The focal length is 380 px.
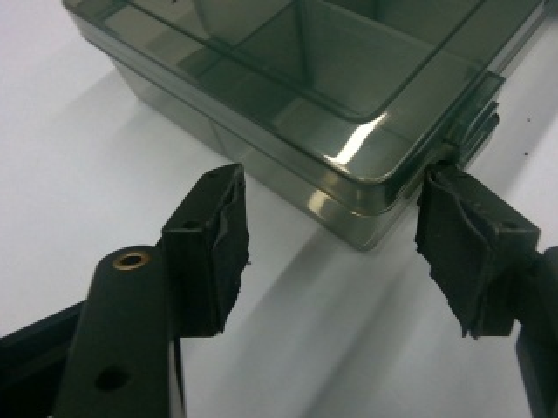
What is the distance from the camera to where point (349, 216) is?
10.6cm

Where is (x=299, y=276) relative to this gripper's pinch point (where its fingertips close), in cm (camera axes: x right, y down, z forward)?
(-1.2, 1.9, 1.0)

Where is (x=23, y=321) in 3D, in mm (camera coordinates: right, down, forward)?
(-82, 36, 128)

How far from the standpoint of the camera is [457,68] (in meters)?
0.10

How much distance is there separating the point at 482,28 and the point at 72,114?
0.17 m

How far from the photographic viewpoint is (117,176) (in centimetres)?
15.4

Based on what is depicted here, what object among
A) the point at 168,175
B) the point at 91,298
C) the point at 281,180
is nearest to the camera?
the point at 91,298

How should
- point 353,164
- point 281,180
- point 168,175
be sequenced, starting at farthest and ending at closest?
point 168,175 → point 281,180 → point 353,164

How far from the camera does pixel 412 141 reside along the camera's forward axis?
0.09 meters

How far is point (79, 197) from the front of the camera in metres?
0.15

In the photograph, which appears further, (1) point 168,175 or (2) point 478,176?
(1) point 168,175

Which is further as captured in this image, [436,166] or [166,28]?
[166,28]

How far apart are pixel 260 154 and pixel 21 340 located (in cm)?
7.3

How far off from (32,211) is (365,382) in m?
0.14

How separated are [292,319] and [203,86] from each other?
7.3cm

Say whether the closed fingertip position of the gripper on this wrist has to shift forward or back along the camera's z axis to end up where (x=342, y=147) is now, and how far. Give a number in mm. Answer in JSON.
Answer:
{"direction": "back", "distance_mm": 21}

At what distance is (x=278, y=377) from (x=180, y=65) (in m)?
0.10

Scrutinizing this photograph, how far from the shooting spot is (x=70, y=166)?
16.0 cm

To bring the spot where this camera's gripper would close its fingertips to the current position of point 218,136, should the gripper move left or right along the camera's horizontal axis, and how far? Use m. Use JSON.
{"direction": "left", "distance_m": 0.038}

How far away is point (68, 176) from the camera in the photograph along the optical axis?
0.517 feet

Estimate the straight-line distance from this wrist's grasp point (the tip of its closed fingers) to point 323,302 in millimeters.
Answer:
27

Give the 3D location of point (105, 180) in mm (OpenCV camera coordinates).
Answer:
(-68, -11, 154)

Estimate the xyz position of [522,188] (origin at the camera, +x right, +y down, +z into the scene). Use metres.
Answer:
(0.083, -0.007, 0.122)

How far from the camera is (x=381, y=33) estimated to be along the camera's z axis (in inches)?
4.18

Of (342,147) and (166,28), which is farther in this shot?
(166,28)

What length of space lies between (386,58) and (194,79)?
0.179ft

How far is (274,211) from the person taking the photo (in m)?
0.13
